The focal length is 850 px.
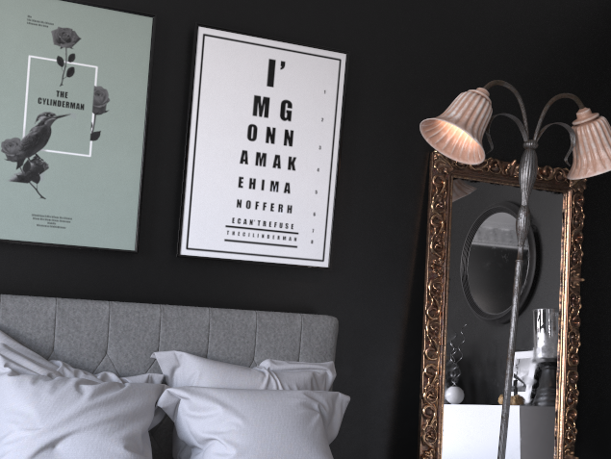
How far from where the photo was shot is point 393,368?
4.43 m

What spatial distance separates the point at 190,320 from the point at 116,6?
1.45 m

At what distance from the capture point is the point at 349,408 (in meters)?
4.32

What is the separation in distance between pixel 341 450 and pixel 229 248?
1.20m

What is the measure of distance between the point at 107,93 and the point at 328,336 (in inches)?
60.0

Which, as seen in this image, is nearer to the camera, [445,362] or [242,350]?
[242,350]

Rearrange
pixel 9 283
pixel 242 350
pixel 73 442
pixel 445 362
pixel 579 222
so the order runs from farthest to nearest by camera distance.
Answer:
pixel 579 222
pixel 445 362
pixel 242 350
pixel 9 283
pixel 73 442

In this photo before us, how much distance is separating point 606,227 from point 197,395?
9.04ft

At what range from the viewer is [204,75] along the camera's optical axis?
13.1 feet

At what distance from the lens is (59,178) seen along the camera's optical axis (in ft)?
12.2

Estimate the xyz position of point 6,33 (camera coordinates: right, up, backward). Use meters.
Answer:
(-1.27, 0.83, -3.64)

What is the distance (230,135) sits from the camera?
13.2 ft

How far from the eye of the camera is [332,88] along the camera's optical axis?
4.25 metres

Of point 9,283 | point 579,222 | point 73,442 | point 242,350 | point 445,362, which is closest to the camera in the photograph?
point 73,442

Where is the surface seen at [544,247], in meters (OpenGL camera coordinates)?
(1.30, -0.10, -4.73)

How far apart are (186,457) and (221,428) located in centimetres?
34

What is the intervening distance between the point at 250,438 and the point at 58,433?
74 centimetres

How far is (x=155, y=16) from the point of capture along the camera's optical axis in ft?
12.8

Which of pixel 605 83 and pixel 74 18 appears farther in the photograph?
pixel 605 83

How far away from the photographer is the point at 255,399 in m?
3.45

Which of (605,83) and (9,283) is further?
(605,83)

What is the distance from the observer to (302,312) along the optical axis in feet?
13.9

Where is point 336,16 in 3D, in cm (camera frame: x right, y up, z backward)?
(15, 104, -432)
